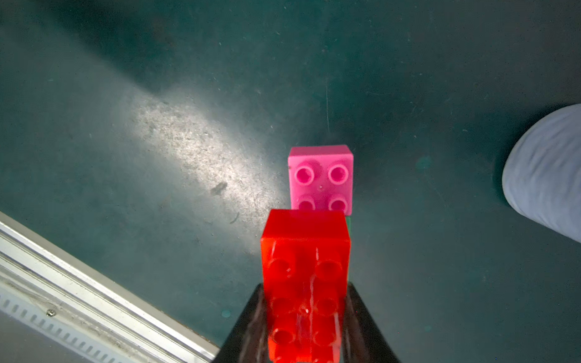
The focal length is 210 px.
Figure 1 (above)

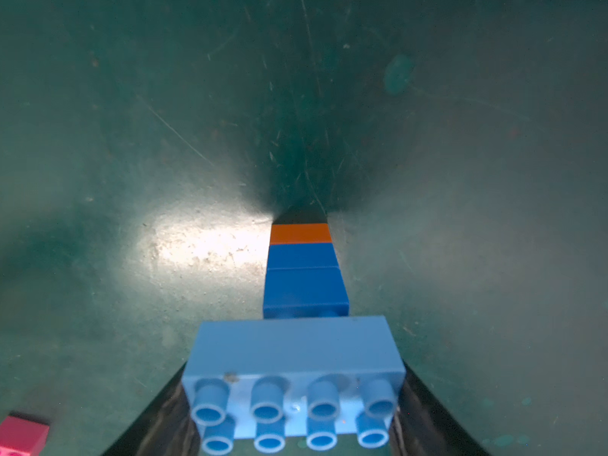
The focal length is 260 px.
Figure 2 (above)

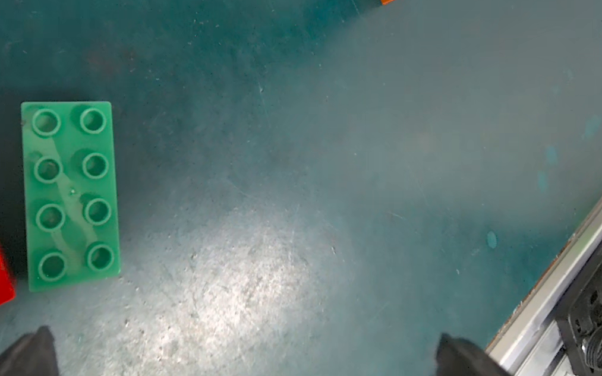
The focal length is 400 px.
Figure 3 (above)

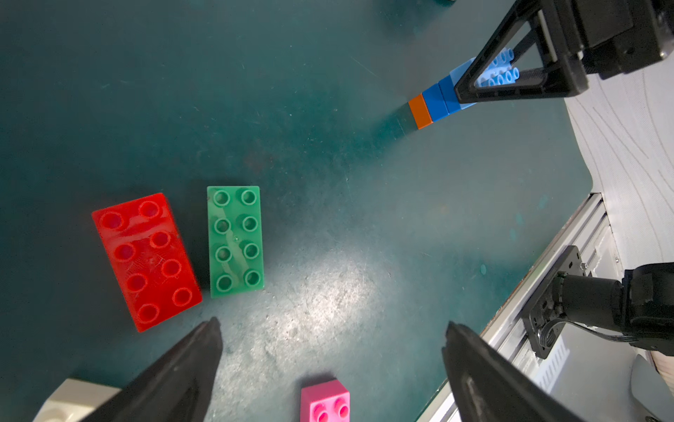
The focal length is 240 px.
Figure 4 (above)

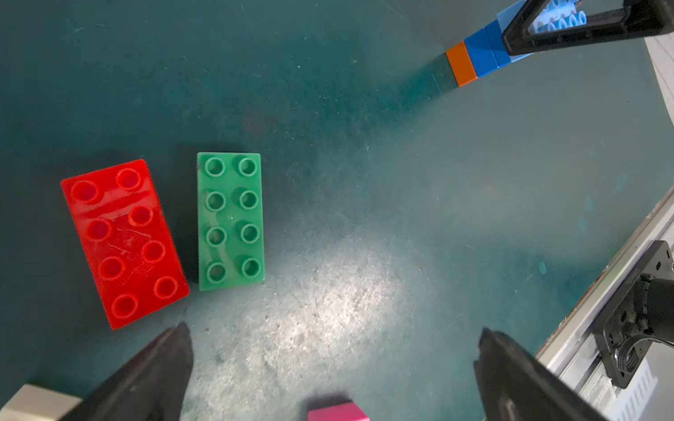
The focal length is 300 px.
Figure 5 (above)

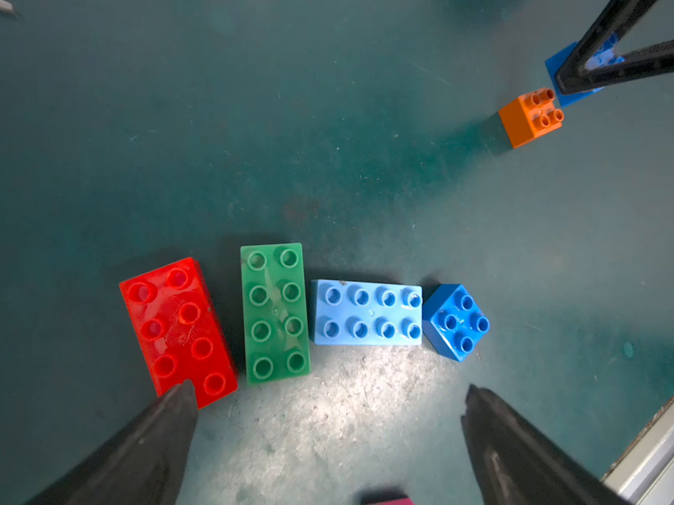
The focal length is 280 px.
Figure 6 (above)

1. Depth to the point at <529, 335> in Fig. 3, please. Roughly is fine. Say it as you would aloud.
Thirty-four centimetres.
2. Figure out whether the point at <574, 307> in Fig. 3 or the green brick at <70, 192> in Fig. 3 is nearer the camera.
The green brick at <70, 192> in Fig. 3.
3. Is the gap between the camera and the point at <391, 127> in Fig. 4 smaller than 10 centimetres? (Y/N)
N.
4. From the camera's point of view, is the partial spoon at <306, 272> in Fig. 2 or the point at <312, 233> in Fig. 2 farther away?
The point at <312, 233> in Fig. 2.
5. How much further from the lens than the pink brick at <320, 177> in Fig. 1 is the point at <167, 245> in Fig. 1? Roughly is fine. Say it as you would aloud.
Fourteen centimetres.
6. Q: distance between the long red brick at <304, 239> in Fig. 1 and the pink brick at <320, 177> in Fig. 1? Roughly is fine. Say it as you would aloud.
Four centimetres.
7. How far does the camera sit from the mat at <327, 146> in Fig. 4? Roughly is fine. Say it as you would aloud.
Twenty centimetres.
